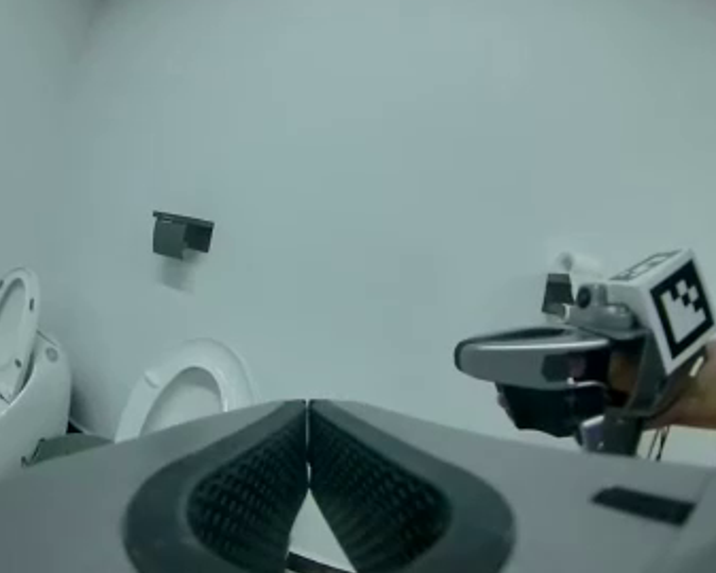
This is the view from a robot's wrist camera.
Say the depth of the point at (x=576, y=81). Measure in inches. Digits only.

29.9

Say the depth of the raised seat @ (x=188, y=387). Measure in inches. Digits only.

25.6

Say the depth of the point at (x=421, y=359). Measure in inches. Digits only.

33.8

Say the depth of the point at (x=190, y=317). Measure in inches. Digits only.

38.0

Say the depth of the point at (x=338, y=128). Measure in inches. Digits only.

34.2

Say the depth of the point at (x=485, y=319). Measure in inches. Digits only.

32.7

